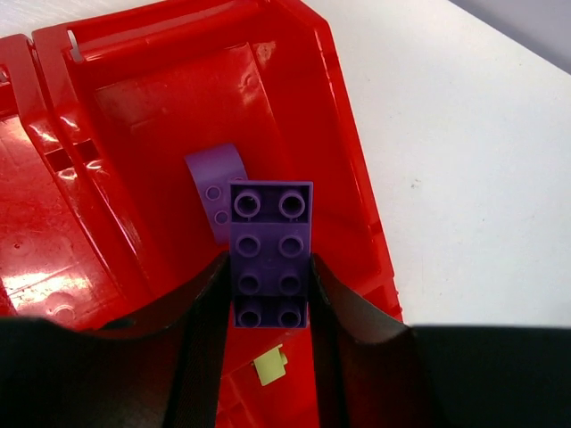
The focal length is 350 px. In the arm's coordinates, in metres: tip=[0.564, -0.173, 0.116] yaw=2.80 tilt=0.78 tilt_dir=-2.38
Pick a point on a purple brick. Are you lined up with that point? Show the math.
Purple brick: pixel (270, 229)
Spot straight below the gripper: (270, 257)
Offset right in the image ≈ -0.007 m
Offset up in the image ≈ 0.017 m
Image right, in the arm's axes = (cos(yaw), sin(yaw)) = (cos(2.80), sin(2.80)) = (-0.942, 0.335)
Image up, in the arm's axes = (-sin(yaw), cos(yaw)) = (-0.335, -0.942)
Move = offset right × image right + offset up × image up = -0.007 × (-0.942, 0.335) + 0.017 × (-0.335, -0.942) = (0.001, -0.018) m
New position = tip + move = (0.564, -0.173) + (0.001, -0.018) = (0.565, -0.191) m
Distance to move = √(0.001² + (-0.018)²) = 0.018 m
Lined up (within 0.02 m)? 0.018 < 0.02, so yes
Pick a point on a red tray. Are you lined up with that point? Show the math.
Red tray: pixel (116, 95)
Spot straight below the gripper: (270, 257)
Offset right in the image ≈ -0.058 m
Offset up in the image ≈ 0.073 m
Image right, in the arm's axes = (cos(yaw), sin(yaw)) = (cos(2.80), sin(2.80)) = (-0.942, 0.335)
Image up, in the arm's axes = (-sin(yaw), cos(yaw)) = (-0.335, -0.942)
Move = offset right × image right + offset up × image up = -0.058 × (-0.942, 0.335) + 0.073 × (-0.335, -0.942) = (0.030, -0.088) m
New position = tip + move = (0.564, -0.173) + (0.030, -0.088) = (0.594, -0.261) m
Distance to move = √(0.030² + (-0.088)²) = 0.093 m
Lined up (within 0.02 m)? 0.093 ≥ 0.02, so no
